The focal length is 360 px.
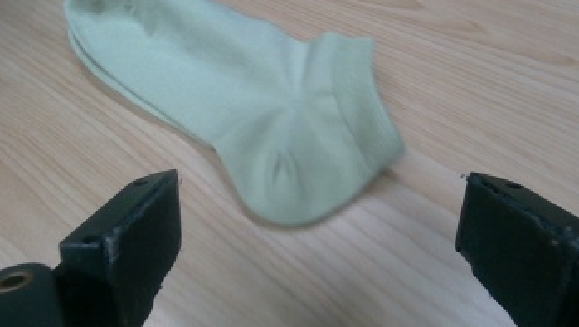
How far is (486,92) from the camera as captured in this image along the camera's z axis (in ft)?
0.606

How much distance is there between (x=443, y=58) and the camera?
7.79 inches

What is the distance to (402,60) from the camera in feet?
0.652

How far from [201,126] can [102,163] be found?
51mm

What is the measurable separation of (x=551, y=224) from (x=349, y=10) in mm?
186

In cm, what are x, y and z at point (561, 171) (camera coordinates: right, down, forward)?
(12.0, 0.4, 16.0)

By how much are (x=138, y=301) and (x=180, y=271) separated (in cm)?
7.4

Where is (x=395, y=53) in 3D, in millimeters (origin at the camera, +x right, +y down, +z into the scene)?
(58, -60, 201)

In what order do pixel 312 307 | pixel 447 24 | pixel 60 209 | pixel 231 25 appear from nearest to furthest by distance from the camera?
pixel 312 307, pixel 60 209, pixel 231 25, pixel 447 24

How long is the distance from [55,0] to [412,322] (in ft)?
0.939

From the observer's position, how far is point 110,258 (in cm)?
6.2

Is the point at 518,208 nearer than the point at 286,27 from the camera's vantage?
Yes

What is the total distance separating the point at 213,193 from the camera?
0.161m

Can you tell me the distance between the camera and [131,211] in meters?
0.071

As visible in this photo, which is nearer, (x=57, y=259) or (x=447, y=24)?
(x=57, y=259)

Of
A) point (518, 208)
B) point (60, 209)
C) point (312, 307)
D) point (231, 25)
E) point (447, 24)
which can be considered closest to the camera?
point (518, 208)

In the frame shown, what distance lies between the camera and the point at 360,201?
0.512 ft

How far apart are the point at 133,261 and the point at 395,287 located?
0.102 meters

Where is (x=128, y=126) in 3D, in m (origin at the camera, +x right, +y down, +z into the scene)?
(-0.082, -0.019, 0.183)

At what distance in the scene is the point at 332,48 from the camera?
179 millimetres

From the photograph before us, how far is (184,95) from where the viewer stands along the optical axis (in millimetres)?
182

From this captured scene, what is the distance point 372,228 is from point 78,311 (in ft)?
0.369

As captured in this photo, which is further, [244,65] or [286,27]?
[286,27]
